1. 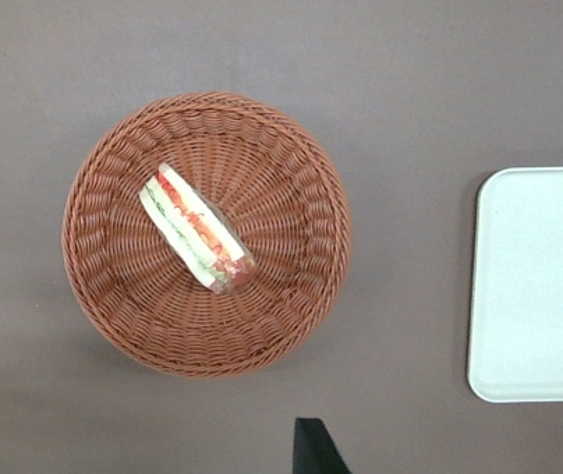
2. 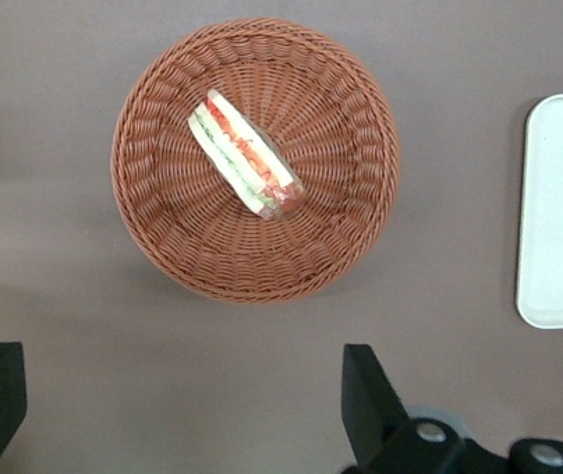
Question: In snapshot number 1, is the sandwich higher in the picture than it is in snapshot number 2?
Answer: no

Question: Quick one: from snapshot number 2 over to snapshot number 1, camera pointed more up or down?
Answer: up

